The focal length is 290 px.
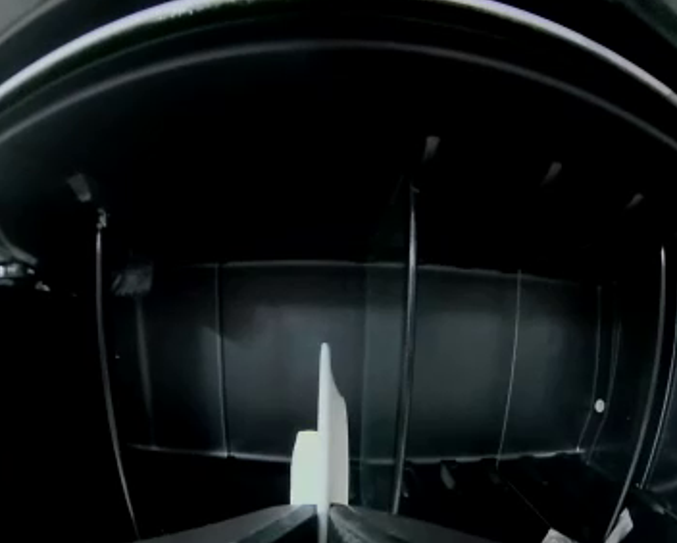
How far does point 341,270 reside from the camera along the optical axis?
1.362 ft

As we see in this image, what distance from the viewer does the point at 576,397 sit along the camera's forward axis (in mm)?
395

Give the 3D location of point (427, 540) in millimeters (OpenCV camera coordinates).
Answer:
(27, 72, 56)

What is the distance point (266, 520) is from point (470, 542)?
0.06 metres

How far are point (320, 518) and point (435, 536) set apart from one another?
45 millimetres

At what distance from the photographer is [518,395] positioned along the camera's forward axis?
0.40m

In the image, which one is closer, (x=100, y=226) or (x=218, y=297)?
(x=100, y=226)

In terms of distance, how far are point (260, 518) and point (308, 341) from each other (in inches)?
13.17

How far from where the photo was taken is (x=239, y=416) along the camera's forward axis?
38.4 centimetres

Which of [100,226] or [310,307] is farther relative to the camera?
[310,307]

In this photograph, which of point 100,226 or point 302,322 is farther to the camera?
point 302,322

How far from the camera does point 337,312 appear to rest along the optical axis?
40.7 cm

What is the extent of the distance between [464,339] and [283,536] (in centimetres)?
40.1

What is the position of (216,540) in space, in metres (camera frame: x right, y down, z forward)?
(-0.032, 0.068, 0.050)

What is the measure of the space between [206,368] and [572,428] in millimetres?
637

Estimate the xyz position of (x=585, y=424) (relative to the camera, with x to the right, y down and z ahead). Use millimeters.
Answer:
(460, 240, 388)

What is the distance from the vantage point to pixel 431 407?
39.2 centimetres

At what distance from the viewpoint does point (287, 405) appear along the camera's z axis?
0.39 metres

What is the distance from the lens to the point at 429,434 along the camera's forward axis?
38.6 centimetres

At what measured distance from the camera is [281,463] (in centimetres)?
36.4

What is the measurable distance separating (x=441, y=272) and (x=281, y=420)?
12.73 inches
